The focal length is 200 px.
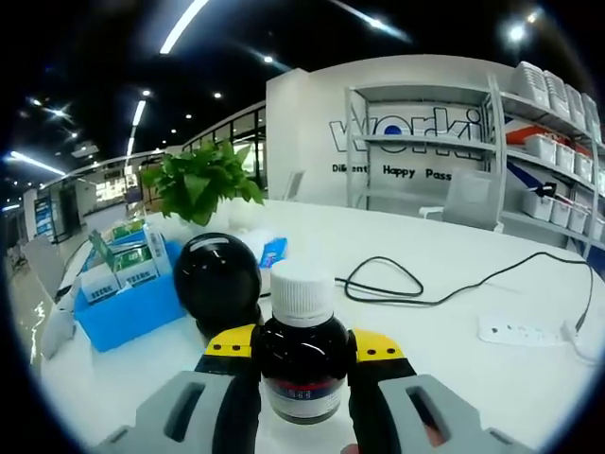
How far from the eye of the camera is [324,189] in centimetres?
282.8

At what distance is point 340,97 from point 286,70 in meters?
1.066

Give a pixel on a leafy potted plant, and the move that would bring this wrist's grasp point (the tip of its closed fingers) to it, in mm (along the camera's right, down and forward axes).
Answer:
[198, 184], offset (-281, -173, 293)

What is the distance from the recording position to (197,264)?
0.148 metres

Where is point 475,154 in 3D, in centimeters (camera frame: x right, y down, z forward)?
(179.7, -86.4, 151.0)

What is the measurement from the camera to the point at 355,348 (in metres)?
0.080

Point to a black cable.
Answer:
[440,302]

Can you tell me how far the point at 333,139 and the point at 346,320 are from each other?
268.9cm

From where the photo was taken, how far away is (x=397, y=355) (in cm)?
7.0

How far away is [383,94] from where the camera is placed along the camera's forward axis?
5.461 feet

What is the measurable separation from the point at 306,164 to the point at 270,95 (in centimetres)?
139.2

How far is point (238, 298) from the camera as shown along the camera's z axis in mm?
166

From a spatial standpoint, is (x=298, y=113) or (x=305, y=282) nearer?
(x=305, y=282)

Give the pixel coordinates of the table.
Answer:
[454,378]

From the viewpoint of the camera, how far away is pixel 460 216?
3.827 feet

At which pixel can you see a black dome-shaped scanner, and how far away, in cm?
(219,282), 15.4 cm

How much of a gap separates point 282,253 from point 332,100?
108.38 inches

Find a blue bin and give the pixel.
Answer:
(129,307)

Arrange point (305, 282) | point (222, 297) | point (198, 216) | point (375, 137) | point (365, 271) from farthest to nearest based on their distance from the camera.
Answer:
point (375, 137) > point (198, 216) > point (365, 271) > point (222, 297) > point (305, 282)

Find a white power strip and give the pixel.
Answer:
(525,331)

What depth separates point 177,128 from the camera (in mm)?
4269

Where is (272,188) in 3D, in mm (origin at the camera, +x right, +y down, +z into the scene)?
(-614, -729, 3158)

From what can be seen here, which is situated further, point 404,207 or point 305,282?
point 404,207
